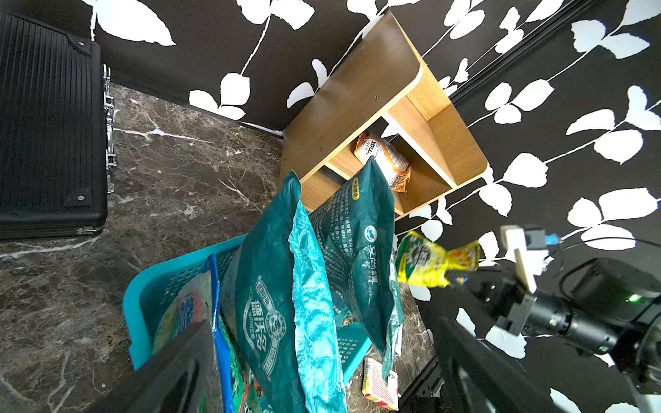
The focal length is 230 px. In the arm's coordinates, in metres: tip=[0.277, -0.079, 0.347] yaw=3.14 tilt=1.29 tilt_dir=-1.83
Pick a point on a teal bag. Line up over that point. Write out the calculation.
Teal bag: pixel (276, 302)
Going straight down, the gripper lands at: (145, 389)
Gap right in the image: about 0.028 m
Gap up in the image: about 0.041 m
Image right, in the arm's axes = (cos(yaw), sin(yaw)) = (cos(3.14), sin(3.14)) = (-1.000, 0.002)
Image up, in the arm's axes = (-sin(yaw), cos(yaw)) = (-0.002, -1.000)
Move = gap right * image right + gap up * image up = 0.028 * (-1.000, 0.002) + 0.041 * (-0.002, -1.000) = (-0.028, -0.041) m
Goal = tip + move = (0.277, -0.079) + (-0.028, -0.041) = (0.249, -0.120) m
Distance to move = sqrt((-0.028)^2 + (-0.041)^2) = 0.050 m
Lined up before the move (within 0.02 m)? 0.050 >= 0.02, so no
